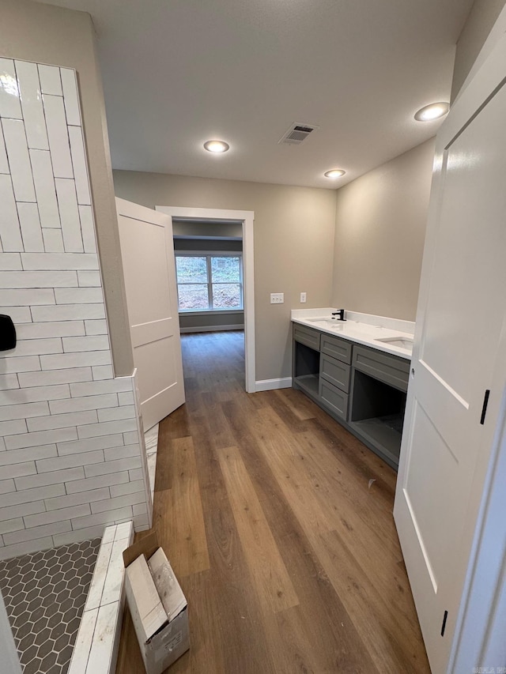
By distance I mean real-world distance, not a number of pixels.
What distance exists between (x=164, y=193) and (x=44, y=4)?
1614 millimetres

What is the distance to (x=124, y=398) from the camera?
1.36 metres

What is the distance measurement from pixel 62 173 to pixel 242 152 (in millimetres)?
1573

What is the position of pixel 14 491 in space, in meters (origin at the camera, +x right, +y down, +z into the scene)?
(-1.15, 0.75, 1.29)

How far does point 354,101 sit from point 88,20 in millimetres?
1412

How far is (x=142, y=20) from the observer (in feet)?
3.74

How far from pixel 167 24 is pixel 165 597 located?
2.37 m

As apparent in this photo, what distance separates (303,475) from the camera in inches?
76.2

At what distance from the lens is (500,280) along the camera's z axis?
69 cm

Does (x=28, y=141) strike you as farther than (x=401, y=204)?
No

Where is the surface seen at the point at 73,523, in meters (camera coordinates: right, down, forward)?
(-0.94, 0.98, 1.39)

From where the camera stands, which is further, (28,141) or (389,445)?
(389,445)

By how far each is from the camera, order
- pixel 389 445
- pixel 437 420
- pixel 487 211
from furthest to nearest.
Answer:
pixel 389 445
pixel 437 420
pixel 487 211

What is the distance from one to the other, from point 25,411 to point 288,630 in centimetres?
148

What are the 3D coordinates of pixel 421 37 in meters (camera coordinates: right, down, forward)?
(0.77, -1.36, 1.21)

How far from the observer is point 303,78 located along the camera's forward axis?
145 centimetres

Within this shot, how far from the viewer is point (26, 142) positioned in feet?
3.54

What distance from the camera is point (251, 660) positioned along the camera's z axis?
99 centimetres

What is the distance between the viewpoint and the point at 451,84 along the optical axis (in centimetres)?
136

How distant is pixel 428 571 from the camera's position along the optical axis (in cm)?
103

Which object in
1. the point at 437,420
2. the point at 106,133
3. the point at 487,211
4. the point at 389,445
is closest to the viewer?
the point at 487,211

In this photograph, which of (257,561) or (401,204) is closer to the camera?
(257,561)

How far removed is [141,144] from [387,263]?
2.35 m
